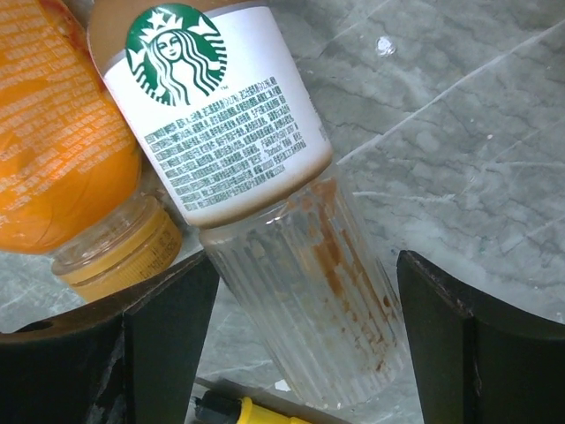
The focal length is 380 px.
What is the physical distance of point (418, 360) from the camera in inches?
4.38

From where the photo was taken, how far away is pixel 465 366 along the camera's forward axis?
74 mm

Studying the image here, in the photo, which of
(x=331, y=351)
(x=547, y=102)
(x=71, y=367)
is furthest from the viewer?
(x=547, y=102)

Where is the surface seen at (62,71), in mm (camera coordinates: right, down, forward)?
(-59, -38, 109)

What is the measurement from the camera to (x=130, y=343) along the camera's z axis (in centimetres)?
8.7

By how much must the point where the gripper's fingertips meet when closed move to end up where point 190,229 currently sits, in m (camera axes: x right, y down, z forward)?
(-0.048, -0.011, 0.016)

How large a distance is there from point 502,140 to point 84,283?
0.530 ft

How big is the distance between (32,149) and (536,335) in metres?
0.120

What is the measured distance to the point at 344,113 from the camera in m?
0.146

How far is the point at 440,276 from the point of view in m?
0.107

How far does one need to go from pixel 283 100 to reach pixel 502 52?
0.095 metres

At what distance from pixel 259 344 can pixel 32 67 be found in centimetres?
13.8

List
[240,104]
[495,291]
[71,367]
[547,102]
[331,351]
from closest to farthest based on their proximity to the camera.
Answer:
1. [71,367]
2. [240,104]
3. [331,351]
4. [547,102]
5. [495,291]

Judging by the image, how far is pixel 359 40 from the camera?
137 millimetres

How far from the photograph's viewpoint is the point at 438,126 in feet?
0.477

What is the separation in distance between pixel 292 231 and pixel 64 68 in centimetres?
7.7

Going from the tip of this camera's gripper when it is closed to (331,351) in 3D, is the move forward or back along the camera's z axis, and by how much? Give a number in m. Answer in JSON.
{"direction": "back", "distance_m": 0.030}

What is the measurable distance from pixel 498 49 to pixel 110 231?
0.150m

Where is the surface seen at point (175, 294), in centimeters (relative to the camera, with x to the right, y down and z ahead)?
(-3.0, 2.3, 11.1)

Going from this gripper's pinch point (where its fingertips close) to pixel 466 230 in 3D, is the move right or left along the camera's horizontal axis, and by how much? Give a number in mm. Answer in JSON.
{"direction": "right", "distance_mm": 70}

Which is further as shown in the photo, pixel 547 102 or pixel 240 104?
pixel 547 102

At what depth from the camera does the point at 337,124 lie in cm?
14.8

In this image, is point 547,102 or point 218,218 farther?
point 547,102

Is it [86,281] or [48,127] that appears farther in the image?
[86,281]

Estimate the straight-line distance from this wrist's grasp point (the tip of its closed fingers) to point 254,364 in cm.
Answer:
7.1

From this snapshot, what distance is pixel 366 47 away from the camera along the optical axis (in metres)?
0.138

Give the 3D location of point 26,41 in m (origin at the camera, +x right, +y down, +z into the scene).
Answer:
(-0.065, -0.043, 0.104)
